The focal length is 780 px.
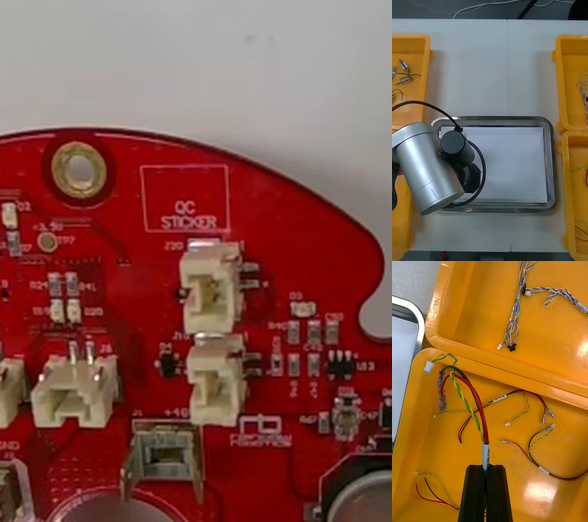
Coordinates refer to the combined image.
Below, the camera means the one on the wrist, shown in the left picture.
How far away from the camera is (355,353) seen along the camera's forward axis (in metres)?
0.093

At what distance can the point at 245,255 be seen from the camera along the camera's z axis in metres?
0.091

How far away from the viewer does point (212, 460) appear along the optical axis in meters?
0.098

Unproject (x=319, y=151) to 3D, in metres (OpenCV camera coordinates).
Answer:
(0.017, -0.015, 0.108)

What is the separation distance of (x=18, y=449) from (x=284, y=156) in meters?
0.053

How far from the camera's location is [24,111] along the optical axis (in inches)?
4.23

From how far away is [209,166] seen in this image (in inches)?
3.49

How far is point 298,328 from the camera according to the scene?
0.304 feet

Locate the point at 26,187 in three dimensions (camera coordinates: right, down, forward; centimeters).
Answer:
(-1.9, -0.8, 9.1)

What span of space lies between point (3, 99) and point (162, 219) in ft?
0.103

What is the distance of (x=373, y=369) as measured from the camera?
0.093 meters

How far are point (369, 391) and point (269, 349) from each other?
14mm

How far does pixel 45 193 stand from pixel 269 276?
0.027 meters

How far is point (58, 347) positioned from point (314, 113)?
0.151 ft

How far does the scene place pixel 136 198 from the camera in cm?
9.0

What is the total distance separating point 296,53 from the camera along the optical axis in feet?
0.342

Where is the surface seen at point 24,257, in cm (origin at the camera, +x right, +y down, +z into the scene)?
(-2.0, 0.0, 9.4)
